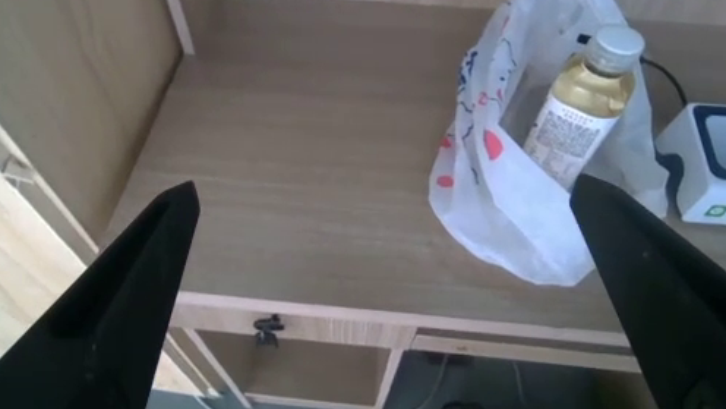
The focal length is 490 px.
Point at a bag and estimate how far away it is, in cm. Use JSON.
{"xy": [499, 201], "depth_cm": 41.8}
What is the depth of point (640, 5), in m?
0.64
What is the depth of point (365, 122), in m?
0.55
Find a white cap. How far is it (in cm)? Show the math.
Position in the image: (616, 44)
Endpoints: (597, 69), (632, 29)
Span in the image = √((632 - 597)² + (69 - 29)²) = 53 px
True span ≈ 3.9 cm
Distance = focal length · true span / span in the image = 490 · 3.9 / 53 = 36.1 cm
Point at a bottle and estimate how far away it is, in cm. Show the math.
Position in the image: (593, 87)
Endpoints: (556, 81), (617, 120)
Span in the image = √((617 - 556)² + (120 - 81)²) = 72 px
True span ≈ 5.7 cm
Distance = focal length · true span / span in the image = 490 · 5.7 / 72 = 38.8 cm
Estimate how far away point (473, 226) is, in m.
0.42
